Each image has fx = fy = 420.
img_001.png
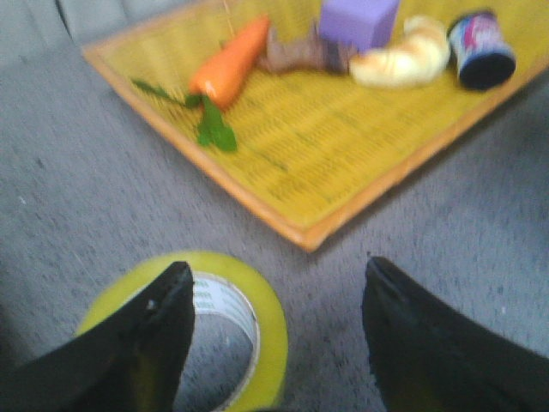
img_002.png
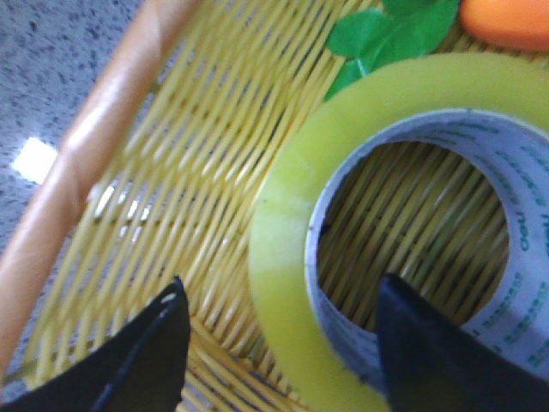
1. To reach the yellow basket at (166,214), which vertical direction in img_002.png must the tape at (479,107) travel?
down
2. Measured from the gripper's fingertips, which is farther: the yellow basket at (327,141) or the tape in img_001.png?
yellow basket
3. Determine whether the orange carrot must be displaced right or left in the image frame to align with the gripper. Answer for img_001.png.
right
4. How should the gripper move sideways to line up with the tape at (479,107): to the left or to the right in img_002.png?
right
